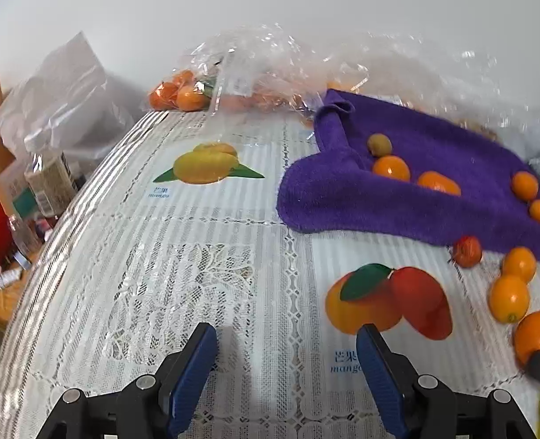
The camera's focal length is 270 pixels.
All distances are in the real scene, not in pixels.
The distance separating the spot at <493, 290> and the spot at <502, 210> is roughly 7.2 centimeters.
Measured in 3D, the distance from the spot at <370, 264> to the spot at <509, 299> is 10.0 centimeters.
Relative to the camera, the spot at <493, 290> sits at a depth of 13.2 centimeters.
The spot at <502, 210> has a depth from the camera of 16.0 centimeters.
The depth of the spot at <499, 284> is 12.8 centimeters.
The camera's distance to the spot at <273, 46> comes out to 29.9 centimeters.
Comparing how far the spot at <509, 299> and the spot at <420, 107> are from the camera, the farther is the spot at <420, 107>.
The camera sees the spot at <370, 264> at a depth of 15.8 centimeters.
